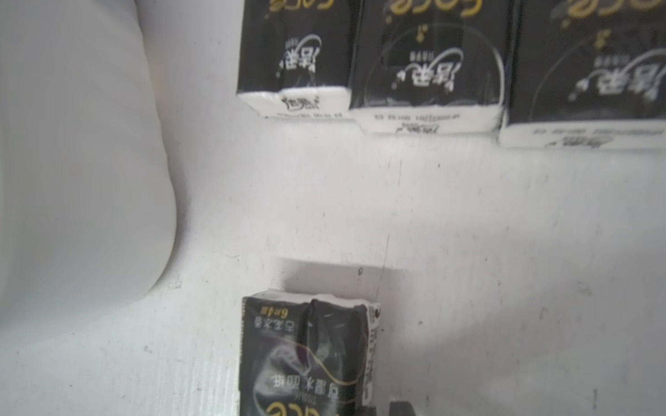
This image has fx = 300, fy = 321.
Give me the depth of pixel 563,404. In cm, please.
8.3 centimeters.

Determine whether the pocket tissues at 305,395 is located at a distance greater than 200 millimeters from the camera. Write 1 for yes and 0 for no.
0

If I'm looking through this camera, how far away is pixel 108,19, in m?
0.132 meters.

